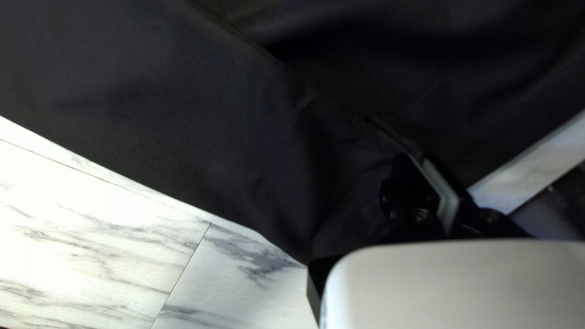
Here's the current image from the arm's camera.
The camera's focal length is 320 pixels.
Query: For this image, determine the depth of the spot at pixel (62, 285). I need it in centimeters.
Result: It's about 28.4 centimeters away.
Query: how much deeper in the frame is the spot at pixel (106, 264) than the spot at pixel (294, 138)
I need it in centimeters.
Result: It's 9.5 centimeters farther away.
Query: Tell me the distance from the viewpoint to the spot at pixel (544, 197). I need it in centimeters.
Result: Looks like 18.9 centimeters.
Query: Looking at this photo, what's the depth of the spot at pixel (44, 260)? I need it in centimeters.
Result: The camera is 26.3 centimeters from the spot at pixel (44, 260).
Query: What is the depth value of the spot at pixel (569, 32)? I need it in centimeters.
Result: Somewhere near 13.4 centimeters.
